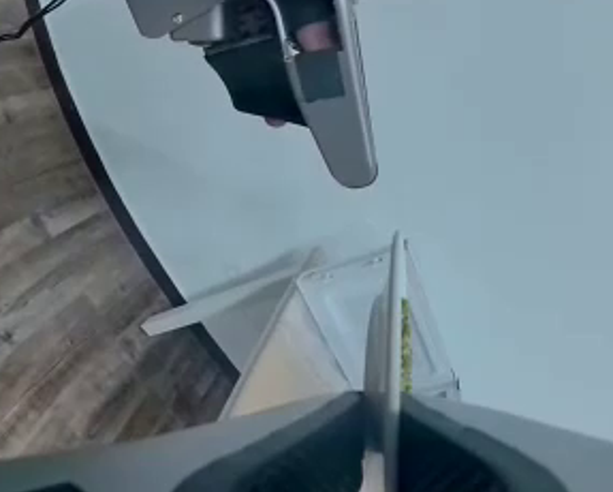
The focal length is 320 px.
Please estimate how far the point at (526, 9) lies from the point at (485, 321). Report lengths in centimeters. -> 92.2 cm
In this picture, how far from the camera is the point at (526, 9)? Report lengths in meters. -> 0.547 m
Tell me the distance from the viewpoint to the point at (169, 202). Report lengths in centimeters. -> 106.3 cm
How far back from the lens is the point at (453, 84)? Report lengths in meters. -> 0.682 m
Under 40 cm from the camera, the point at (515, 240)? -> No
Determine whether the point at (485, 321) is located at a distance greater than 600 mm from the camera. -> Yes
